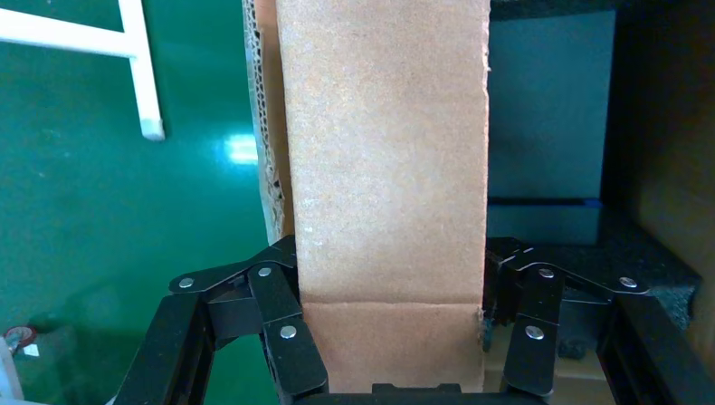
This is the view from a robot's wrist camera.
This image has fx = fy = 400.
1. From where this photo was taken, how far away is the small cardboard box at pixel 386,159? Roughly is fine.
4 inches
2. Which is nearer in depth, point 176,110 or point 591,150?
point 591,150
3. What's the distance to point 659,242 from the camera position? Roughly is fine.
15 inches
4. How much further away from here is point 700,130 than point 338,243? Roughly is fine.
8 inches
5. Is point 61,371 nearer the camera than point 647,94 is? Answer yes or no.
no
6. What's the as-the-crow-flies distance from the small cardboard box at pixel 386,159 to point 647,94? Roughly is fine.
16 inches
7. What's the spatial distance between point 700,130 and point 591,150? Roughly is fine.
4 inches
